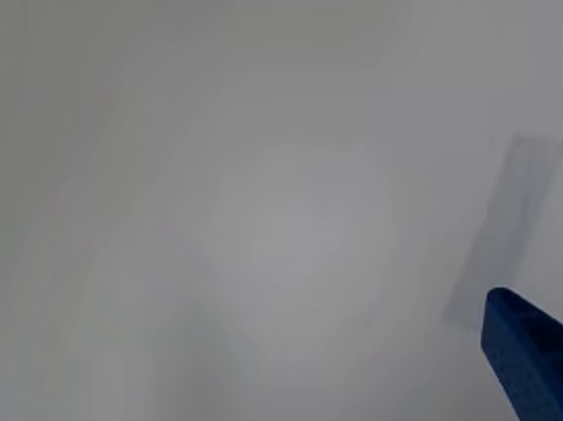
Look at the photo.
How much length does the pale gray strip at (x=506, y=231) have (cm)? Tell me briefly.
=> Lengthwise, the pale gray strip at (x=506, y=231) comes in at around 8.3 cm.
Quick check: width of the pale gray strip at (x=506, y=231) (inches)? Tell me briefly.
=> The pale gray strip at (x=506, y=231) has a width of 0.7 in.
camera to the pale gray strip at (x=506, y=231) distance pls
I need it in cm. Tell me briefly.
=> Measured from the camera, the pale gray strip at (x=506, y=231) is 31.8 cm away.
